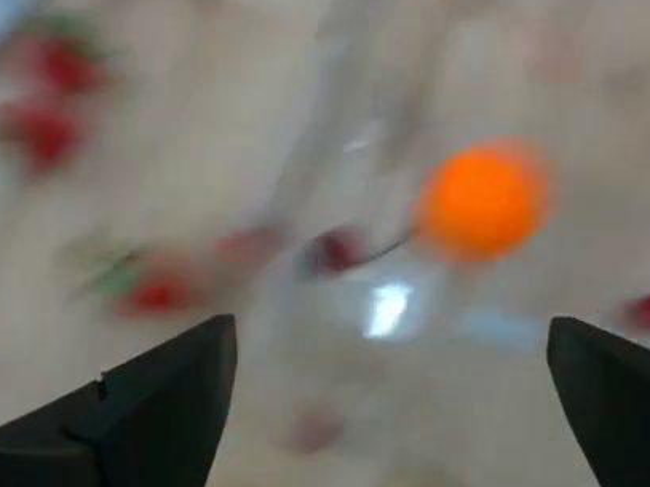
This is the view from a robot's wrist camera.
Can you tell me whether the point at 264,42 or the point at 350,436 is closer to the camera? the point at 350,436
Can you tell me whether the point at 508,18 or the point at 134,249 is closer to the camera? the point at 134,249
Quick one: depth of the point at 420,24? 30.8 cm
What's the camera's distance to the point at 313,59? 29.8 cm
What is the depth value of the point at 478,93? 30.2 cm
